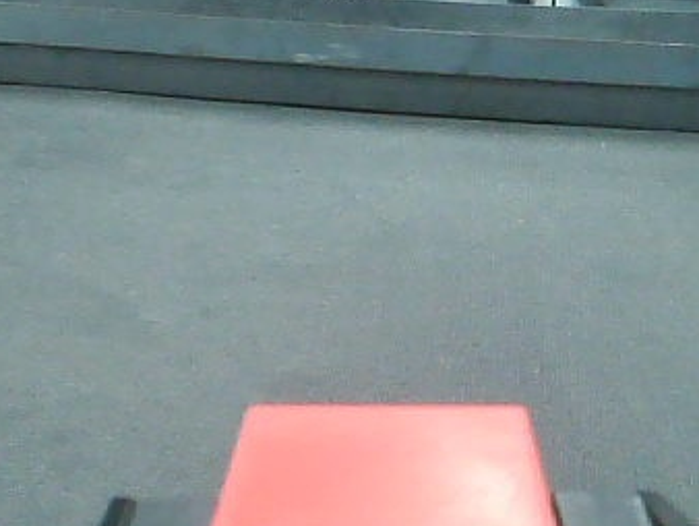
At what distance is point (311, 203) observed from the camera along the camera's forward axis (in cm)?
75.6

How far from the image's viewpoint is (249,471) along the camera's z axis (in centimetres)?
10.7

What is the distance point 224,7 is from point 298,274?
1.905 ft

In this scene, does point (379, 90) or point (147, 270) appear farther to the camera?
point (379, 90)

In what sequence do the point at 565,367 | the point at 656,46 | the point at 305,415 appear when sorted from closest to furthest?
the point at 305,415 < the point at 565,367 < the point at 656,46

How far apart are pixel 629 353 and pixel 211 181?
0.362 m

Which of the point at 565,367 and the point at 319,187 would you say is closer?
the point at 565,367

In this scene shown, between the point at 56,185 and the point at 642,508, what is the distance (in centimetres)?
72.8

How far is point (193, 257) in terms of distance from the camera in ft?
2.216

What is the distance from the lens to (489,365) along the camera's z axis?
56.3 cm

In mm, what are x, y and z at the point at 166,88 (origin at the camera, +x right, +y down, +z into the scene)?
(-171, -163, 964)

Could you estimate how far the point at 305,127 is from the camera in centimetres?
90.2

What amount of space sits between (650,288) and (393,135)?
1.018 feet

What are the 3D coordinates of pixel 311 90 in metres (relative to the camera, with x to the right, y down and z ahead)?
(-0.035, -0.157, 0.936)

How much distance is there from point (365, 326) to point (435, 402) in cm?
8.6

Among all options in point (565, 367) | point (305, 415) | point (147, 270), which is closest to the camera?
point (305, 415)

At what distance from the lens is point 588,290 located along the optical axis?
63.9 centimetres

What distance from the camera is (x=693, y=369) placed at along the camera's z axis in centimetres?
55.8

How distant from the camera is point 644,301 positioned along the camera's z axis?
2.061ft

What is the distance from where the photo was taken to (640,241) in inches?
27.62

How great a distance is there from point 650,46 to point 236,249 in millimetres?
410

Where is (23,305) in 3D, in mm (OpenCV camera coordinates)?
(-194, 25, 616)

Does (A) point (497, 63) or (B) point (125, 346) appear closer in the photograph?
(B) point (125, 346)
